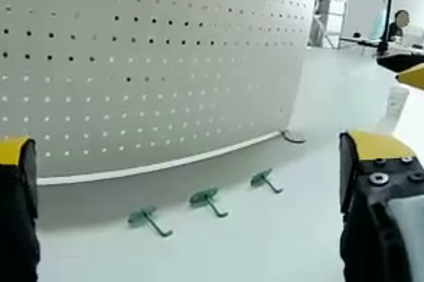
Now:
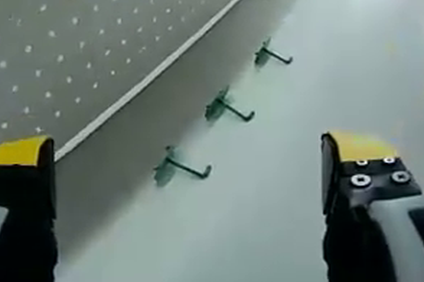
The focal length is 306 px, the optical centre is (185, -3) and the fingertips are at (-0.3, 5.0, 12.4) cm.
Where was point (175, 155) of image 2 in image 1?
[152, 214]
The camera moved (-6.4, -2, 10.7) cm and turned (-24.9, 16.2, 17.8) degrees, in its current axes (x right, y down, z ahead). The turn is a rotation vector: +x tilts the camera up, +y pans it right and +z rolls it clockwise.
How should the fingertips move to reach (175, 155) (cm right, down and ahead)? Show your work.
In image 1: (152, 214)
Lens distortion: too large to triangulate
Depth: about 26.7 cm
Right of the camera: about -0.9 cm
Down from the camera: about 15.3 cm
From the fingertips = (right, down, depth) - fingertips = (-0.9, 15.3, 26.7) - (-0.3, 5.0, 12.4) = (-0.6, 10.3, 14.3) cm
If I closed now, would that point be between the fingertips? no
